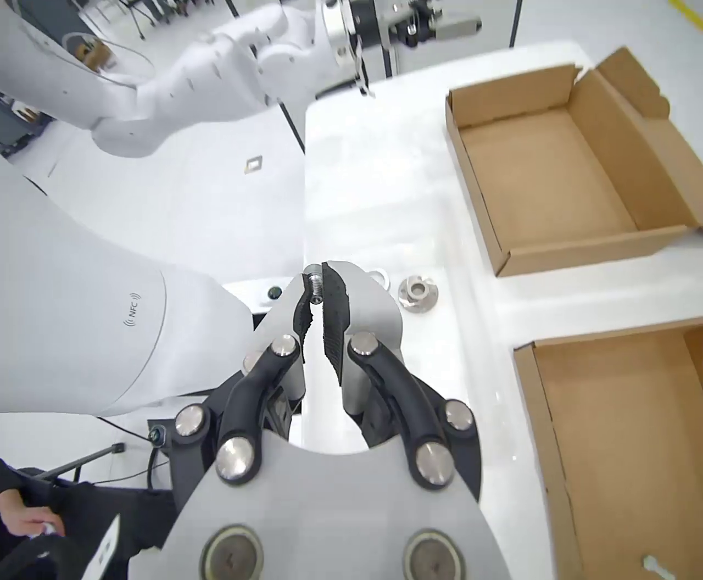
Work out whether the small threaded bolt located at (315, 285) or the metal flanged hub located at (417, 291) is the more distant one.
the metal flanged hub

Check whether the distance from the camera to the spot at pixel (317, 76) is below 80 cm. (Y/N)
Y

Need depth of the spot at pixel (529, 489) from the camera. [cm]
around 26.9 cm

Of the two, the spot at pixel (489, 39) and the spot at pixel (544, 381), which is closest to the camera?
the spot at pixel (544, 381)

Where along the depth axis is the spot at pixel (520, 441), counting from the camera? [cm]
around 28.8 cm

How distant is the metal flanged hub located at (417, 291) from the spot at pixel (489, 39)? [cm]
around 81.9 cm

